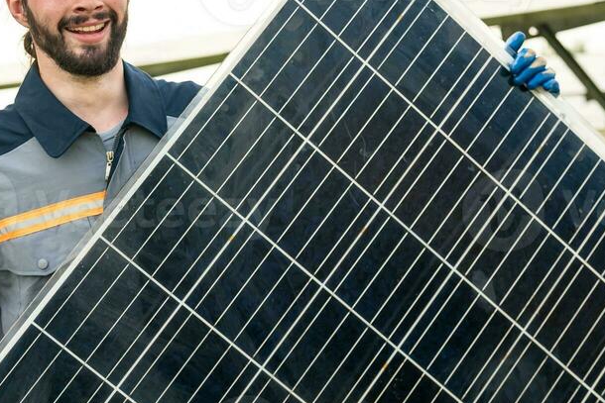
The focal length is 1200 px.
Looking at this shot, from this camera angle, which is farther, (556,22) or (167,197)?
(556,22)

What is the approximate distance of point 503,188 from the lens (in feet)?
12.0

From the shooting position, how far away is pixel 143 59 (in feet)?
34.6

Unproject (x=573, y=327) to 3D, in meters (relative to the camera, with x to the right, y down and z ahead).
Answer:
(0.84, 0.39, 3.68)

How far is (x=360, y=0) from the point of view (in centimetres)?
363

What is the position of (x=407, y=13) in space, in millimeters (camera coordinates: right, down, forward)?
(319, -575, 3678)

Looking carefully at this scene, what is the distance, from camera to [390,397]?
3.47 m

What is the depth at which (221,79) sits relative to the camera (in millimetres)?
3423

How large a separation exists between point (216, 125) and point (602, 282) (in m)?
1.31

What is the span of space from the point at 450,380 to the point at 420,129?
757mm

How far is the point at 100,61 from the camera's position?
12.5 feet

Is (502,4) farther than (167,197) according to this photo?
Yes

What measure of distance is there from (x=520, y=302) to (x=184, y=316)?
1027 mm

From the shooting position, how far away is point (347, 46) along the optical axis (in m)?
3.59

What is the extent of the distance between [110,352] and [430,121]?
3.88 feet

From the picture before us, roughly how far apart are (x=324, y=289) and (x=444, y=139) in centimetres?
60

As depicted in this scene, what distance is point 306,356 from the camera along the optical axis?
3.41 m

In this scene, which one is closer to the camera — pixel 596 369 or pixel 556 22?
pixel 596 369

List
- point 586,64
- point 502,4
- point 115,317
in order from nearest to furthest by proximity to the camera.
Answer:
1. point 115,317
2. point 502,4
3. point 586,64

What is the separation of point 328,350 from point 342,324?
0.28 feet

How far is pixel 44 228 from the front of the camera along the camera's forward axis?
3818 mm

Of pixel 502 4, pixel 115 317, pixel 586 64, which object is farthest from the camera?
pixel 586 64

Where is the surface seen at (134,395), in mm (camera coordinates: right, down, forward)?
(-462, 534, 3281)
